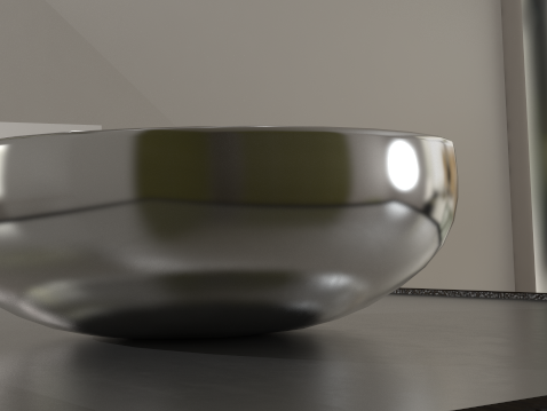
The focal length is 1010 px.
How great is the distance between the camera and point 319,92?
15.2ft

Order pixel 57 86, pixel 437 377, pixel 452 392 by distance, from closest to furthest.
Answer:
pixel 452 392, pixel 437 377, pixel 57 86

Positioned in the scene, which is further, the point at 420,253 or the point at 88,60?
the point at 88,60

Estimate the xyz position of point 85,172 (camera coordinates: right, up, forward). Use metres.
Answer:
(-0.09, 0.02, 0.46)

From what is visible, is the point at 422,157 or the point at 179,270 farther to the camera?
the point at 422,157

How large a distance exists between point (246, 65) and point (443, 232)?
3.91m

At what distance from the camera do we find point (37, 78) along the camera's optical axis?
3.85 metres

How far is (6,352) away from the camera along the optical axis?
517 mm

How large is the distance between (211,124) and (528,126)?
5.91 feet

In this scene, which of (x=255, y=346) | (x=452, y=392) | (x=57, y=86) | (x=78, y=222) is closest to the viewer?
(x=452, y=392)

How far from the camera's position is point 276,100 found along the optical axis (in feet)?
14.7

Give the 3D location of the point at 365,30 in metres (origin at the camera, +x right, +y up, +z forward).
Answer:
(0.44, 0.83, 4.81)

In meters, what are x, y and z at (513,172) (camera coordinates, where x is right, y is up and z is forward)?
(1.24, 0.17, 5.30)

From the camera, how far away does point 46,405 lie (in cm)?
34

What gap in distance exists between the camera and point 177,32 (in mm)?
4217

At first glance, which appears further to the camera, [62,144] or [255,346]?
[255,346]

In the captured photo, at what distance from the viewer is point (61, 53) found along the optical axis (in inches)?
154

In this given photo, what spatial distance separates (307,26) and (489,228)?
4.79ft

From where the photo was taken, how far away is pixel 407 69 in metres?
4.95

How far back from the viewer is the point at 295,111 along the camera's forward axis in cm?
455

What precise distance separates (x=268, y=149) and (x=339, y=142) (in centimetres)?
4

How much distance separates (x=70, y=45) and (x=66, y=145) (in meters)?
3.60

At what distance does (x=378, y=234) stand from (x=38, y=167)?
0.54ft
